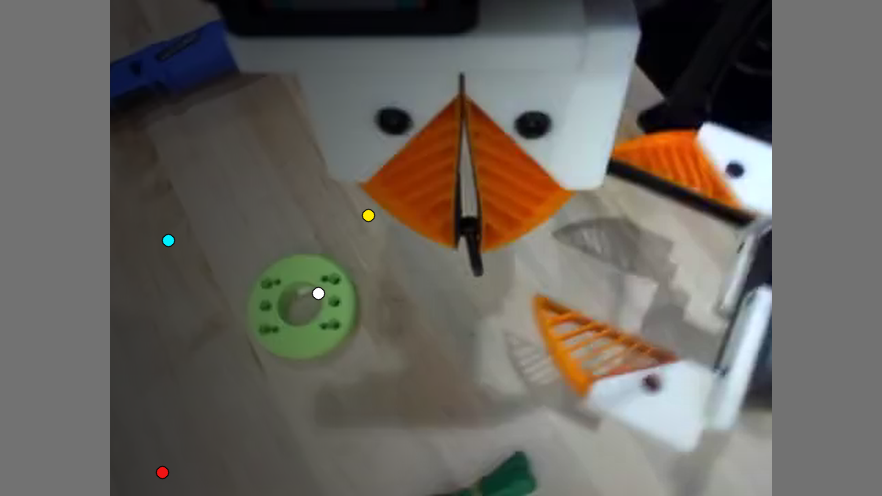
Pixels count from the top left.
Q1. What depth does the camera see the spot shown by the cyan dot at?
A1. About 47.8 cm.

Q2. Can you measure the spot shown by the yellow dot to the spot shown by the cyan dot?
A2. About 18.3 cm.

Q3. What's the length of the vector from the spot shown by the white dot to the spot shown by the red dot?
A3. About 18.5 cm.

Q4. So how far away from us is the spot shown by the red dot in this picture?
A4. About 41.7 cm.

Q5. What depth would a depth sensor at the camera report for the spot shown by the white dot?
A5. About 44.6 cm.

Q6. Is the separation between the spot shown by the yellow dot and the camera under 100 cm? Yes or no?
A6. Yes.

